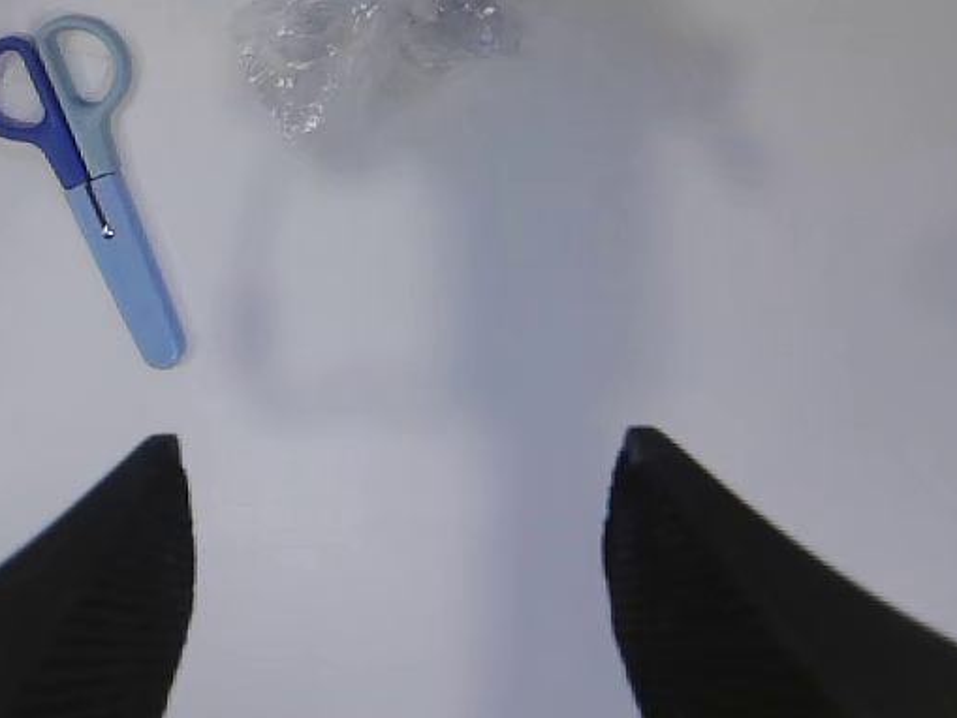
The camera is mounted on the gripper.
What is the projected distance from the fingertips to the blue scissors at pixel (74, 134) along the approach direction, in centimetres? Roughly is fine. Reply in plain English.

Along the tool axis, the blue scissors at pixel (74, 134) sits beyond the tool tip by 21 centimetres.

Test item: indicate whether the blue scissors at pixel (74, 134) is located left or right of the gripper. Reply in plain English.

The side of the gripper that the blue scissors at pixel (74, 134) is on is the left.

